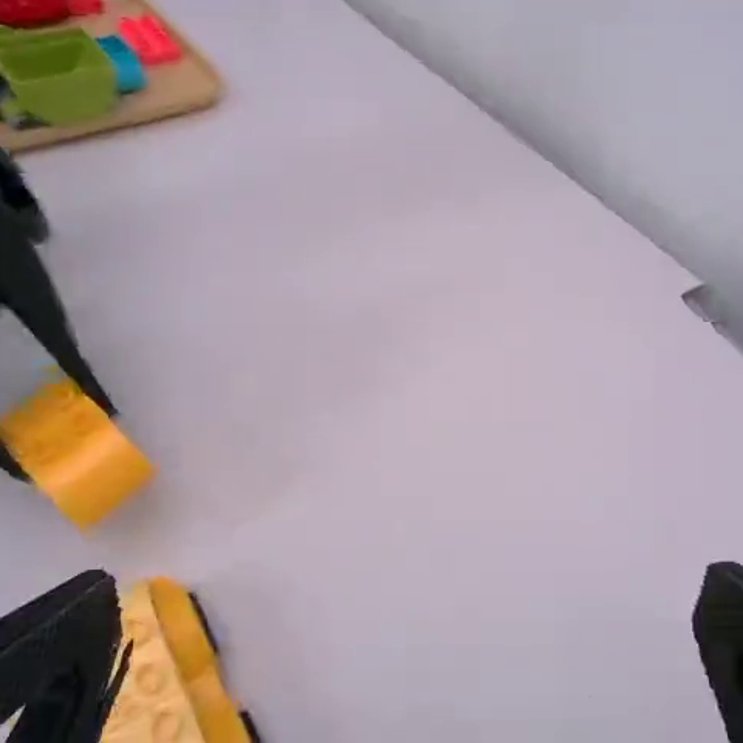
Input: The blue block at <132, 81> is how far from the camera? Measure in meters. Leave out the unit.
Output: 0.457
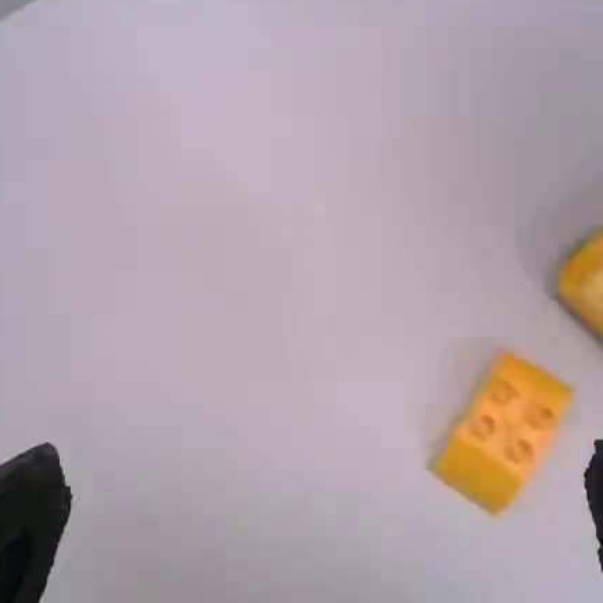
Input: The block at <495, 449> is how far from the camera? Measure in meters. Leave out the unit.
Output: 0.207
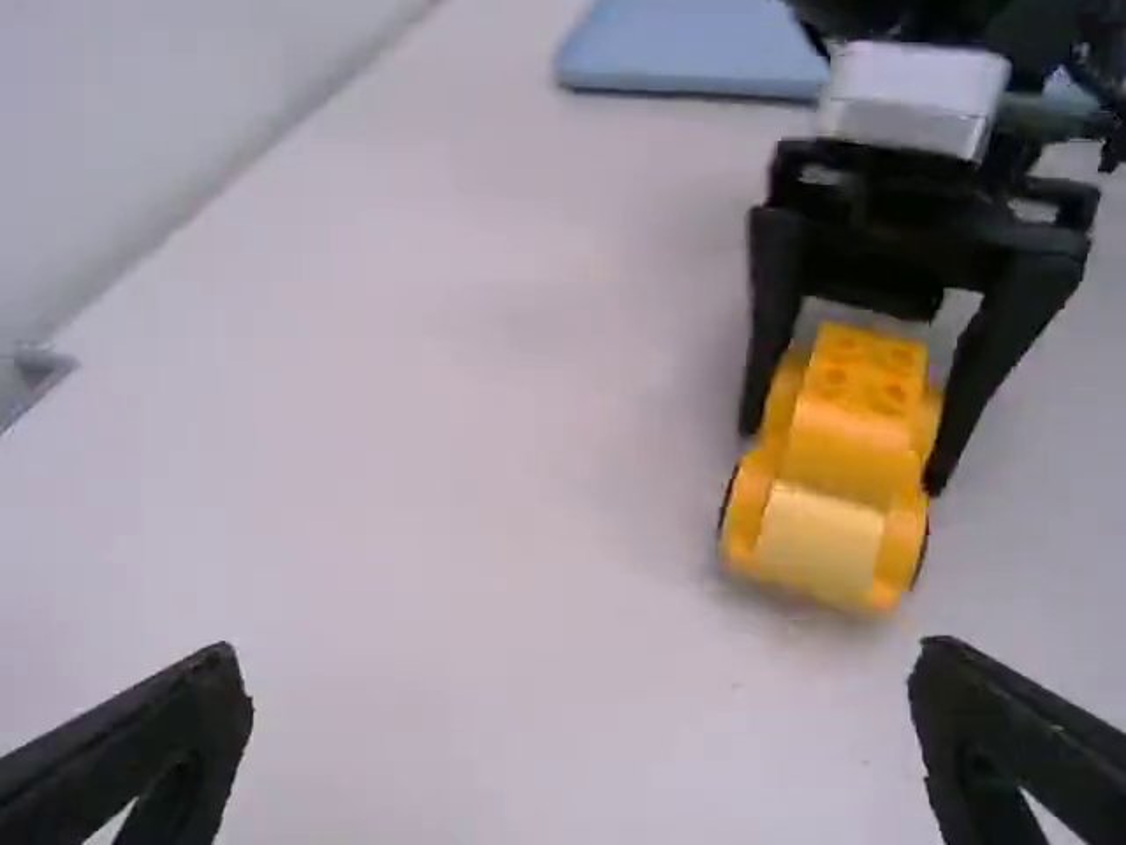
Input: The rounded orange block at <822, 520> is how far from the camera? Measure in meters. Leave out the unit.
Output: 0.198
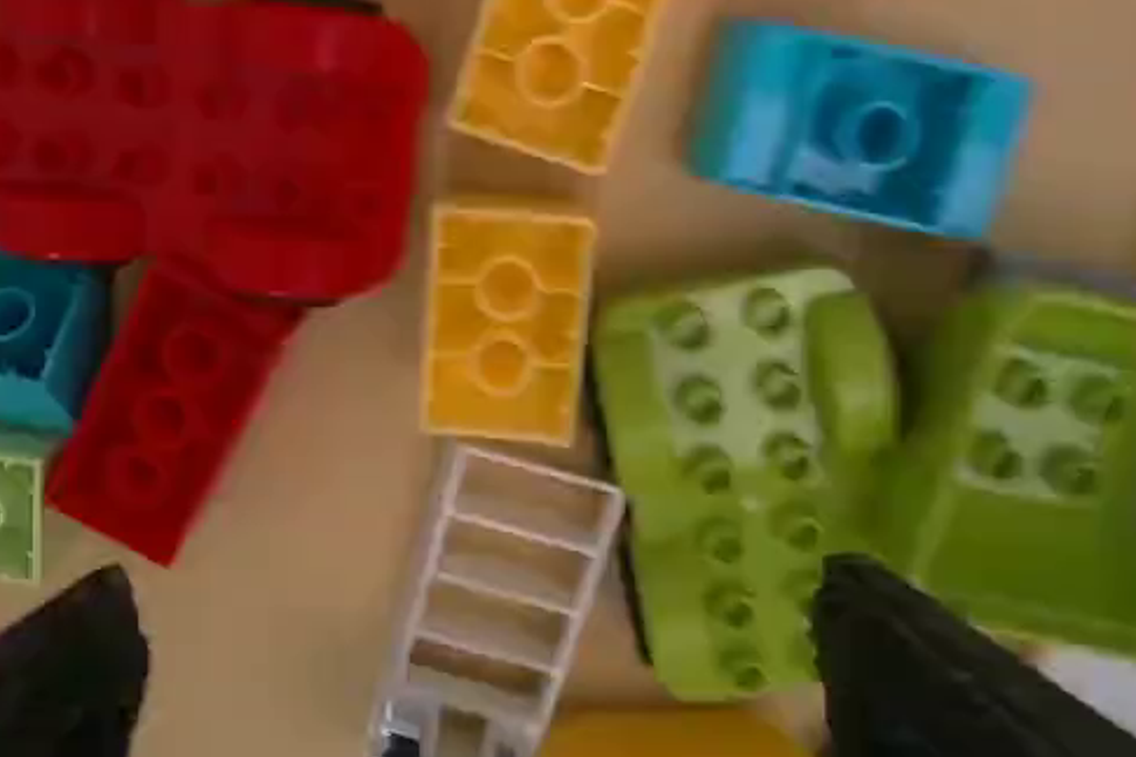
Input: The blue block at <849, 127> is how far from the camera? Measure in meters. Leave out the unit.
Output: 0.175
